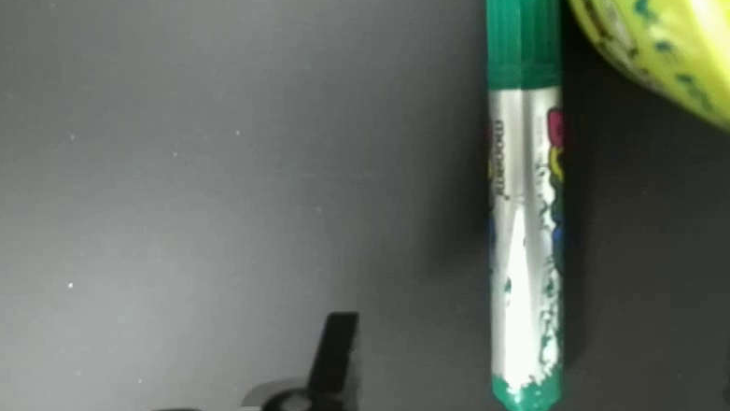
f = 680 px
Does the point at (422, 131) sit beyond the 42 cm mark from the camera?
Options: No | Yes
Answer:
No
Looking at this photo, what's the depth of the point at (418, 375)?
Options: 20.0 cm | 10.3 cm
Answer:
20.0 cm
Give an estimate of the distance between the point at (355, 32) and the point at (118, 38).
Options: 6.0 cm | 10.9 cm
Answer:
6.0 cm
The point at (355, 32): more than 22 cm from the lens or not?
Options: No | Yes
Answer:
No
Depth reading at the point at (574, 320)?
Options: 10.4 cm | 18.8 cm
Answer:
18.8 cm
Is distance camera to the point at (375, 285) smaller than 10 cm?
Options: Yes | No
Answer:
No
